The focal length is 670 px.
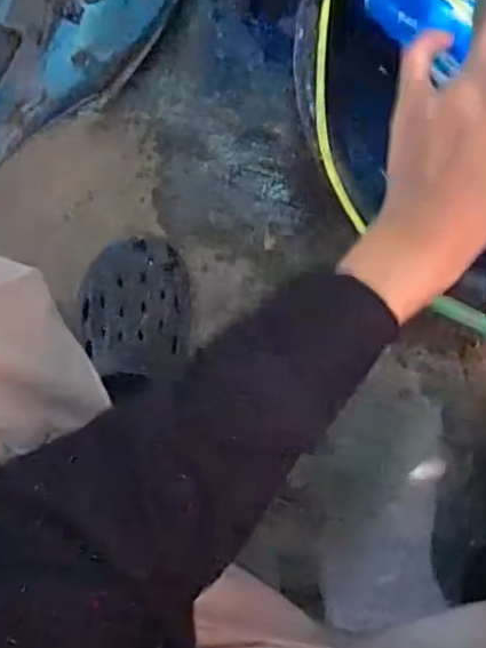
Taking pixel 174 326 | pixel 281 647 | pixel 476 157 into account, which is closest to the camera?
pixel 476 157

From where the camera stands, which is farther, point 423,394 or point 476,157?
point 423,394

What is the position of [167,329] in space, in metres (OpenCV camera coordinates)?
(-0.074, 0.005, 0.655)

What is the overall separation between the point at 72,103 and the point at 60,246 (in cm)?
16.3

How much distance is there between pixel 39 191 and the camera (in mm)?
724

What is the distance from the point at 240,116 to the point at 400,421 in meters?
0.368

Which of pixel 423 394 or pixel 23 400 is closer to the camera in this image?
pixel 23 400

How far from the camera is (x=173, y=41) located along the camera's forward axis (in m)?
0.712

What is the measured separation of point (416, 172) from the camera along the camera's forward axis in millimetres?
375

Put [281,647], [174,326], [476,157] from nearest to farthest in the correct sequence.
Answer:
[476,157] → [281,647] → [174,326]

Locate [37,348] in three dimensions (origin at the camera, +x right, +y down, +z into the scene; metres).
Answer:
(-0.154, 0.018, 0.502)

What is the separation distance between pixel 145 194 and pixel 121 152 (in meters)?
0.055

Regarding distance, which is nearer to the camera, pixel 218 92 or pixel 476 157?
pixel 476 157

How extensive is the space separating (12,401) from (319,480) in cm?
37.1

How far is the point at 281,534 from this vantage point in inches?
27.89

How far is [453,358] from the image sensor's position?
695 mm

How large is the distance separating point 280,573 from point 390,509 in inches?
5.19

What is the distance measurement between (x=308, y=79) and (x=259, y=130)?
26.0cm

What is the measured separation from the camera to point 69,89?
28.64 inches

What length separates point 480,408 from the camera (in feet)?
2.281

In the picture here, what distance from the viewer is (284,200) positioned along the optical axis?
701 mm

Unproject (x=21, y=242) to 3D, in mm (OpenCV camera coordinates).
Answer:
(-240, -88, 715)

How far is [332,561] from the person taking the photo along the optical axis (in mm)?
715
